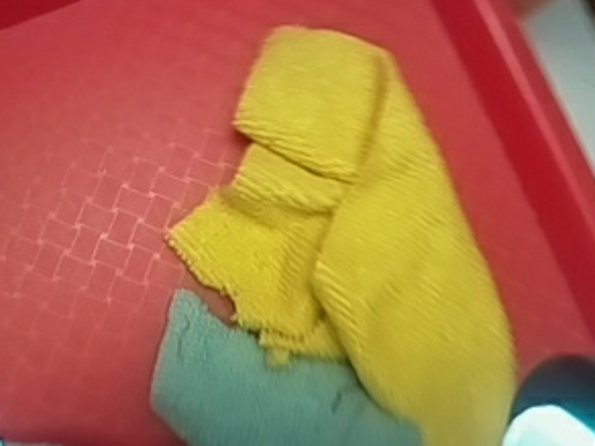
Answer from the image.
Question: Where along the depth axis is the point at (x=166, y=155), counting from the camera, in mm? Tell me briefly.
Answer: Maybe 198 mm.

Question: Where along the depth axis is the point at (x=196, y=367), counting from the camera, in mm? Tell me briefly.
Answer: Maybe 185 mm.

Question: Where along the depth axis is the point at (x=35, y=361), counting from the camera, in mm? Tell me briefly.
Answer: Maybe 185 mm.

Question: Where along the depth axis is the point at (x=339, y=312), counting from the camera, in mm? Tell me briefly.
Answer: Maybe 173 mm.

